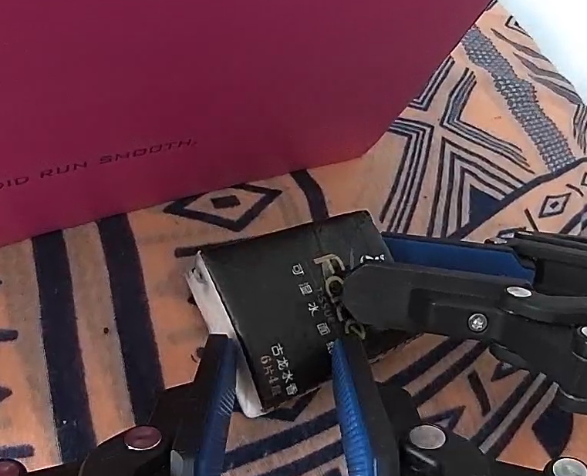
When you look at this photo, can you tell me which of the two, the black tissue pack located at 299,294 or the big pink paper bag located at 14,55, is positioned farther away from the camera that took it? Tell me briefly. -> The black tissue pack.
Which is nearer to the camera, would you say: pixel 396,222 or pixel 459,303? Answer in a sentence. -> Pixel 459,303 is closest.
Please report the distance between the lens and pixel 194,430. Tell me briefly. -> 3.2 inches.
